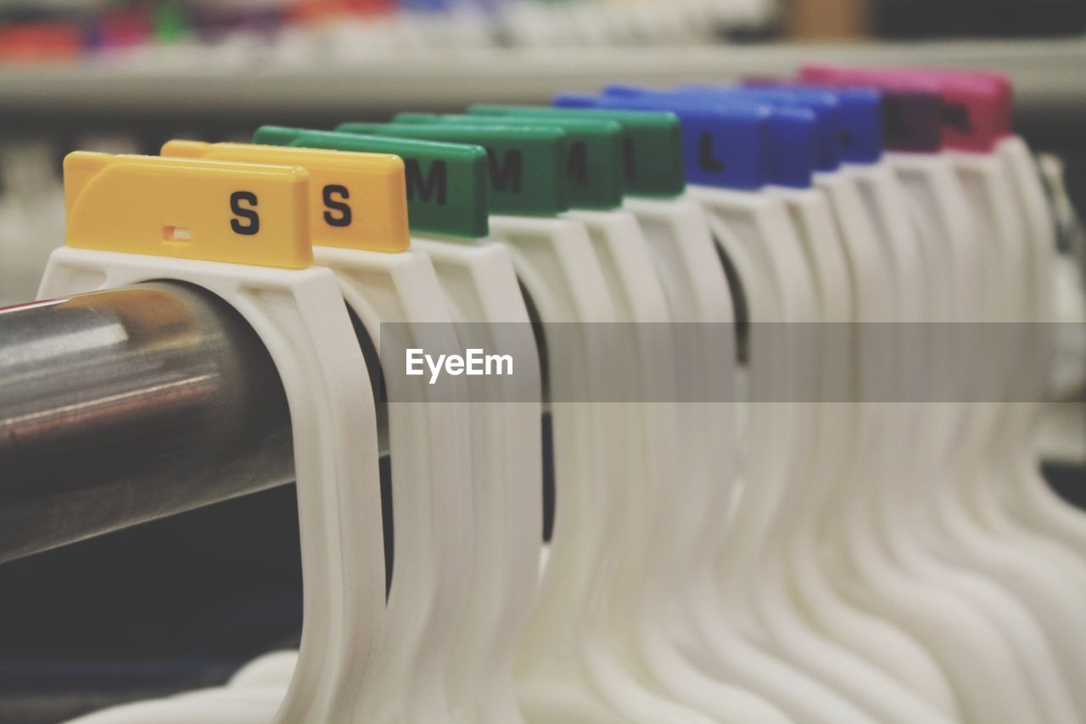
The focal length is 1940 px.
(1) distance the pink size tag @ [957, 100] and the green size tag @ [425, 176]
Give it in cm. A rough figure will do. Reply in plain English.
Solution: Measured in 3D, the distance from the pink size tag @ [957, 100] to the green size tag @ [425, 176] is 13 cm.
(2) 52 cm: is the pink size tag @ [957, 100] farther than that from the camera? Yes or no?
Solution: No
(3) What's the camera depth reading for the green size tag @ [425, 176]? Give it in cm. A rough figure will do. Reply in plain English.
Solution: The camera is separated from the green size tag @ [425, 176] by 27 cm.
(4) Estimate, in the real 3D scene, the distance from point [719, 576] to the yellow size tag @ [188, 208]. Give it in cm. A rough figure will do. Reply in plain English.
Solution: The vector from point [719, 576] to the yellow size tag @ [188, 208] has a length of 11 cm.
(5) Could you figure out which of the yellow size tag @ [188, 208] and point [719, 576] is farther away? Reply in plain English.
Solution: Comparing the yellow size tag @ [188, 208] with point [719, 576], the object at greater depth is point [719, 576].
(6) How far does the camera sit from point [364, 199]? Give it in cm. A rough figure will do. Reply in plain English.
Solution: From where the picture was taken, point [364, 199] is about 26 cm away.
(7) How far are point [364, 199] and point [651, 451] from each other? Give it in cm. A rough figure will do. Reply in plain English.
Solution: Taking depth into account, point [364, 199] and point [651, 451] are 6 cm apart.
